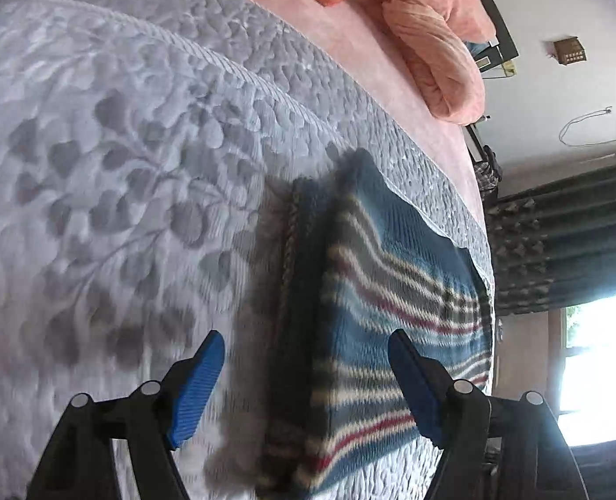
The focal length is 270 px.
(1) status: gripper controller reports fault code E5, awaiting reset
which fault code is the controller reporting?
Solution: E5
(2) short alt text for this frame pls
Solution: Gripper over striped knitwear on a bed
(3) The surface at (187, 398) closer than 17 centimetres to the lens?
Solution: yes
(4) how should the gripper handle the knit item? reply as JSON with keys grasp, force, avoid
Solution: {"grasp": "pinch a folded edge", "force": "gentle", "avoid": "snagging the knit or grabbing the bedcover"}
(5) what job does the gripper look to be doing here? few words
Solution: folding or picking up a garment
